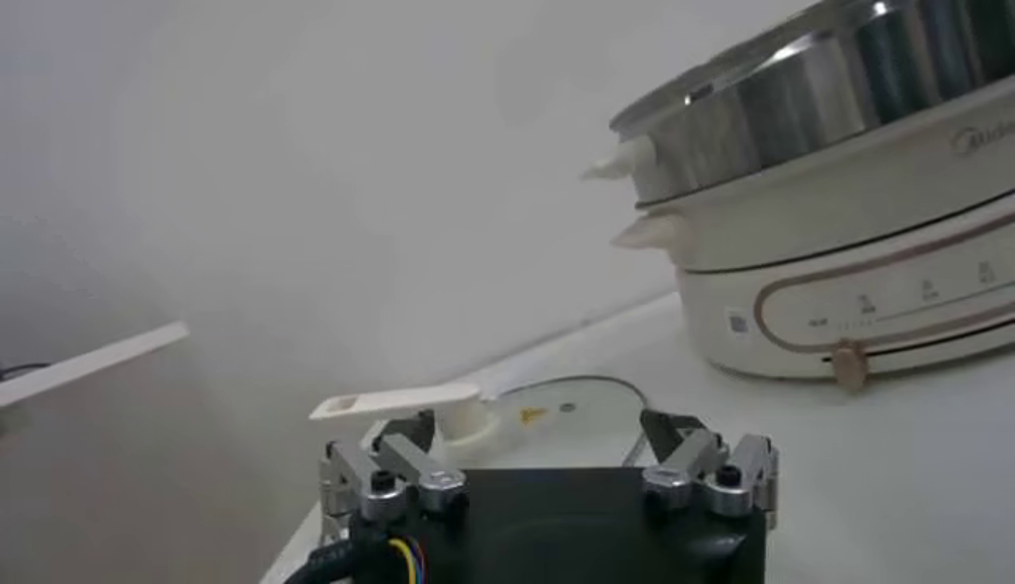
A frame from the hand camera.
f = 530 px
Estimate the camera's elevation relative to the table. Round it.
Around 18 cm.
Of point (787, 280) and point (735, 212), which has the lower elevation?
Point (787, 280).
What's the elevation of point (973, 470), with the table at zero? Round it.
Around 0 cm.
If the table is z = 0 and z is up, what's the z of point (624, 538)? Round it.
Around 10 cm.
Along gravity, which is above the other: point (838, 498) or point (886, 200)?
Point (886, 200).
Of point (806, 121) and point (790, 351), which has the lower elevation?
Point (790, 351).
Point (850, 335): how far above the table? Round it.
Around 4 cm.
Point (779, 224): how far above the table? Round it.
Around 11 cm.
